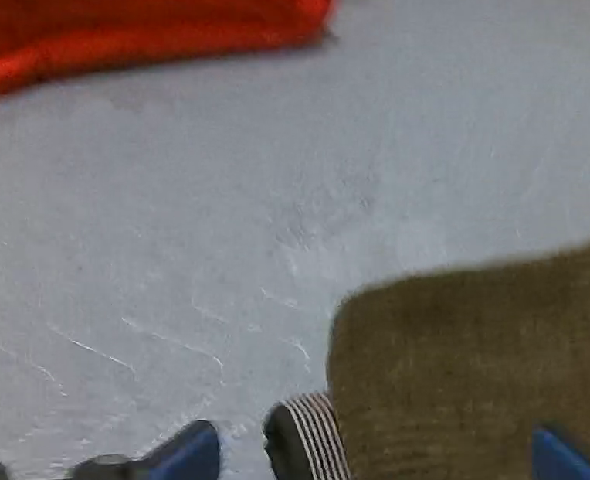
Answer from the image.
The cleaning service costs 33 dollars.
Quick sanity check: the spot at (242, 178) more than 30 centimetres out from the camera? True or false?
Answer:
True
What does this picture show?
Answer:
It shows a close view of a grey surface with an olive-brown cloth, a striped item and a red-orange item on it.
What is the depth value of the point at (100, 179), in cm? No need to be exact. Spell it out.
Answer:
Forty-two centimetres
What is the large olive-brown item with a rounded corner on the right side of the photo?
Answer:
A piece of fabric
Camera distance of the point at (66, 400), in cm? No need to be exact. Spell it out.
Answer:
Twenty-five centimetres
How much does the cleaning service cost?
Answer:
The cleaning service costs 33 dollars.
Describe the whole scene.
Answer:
A pale grey surface with faint crease-like marks fills most of the view. A bright red-orange item sits in the top left corner, and an olive-brown cloth lies at the lower right with a dark, white-striped item poking out beside it. Blurry blue and black parts, probably the gripper's, show along the bottom edge.
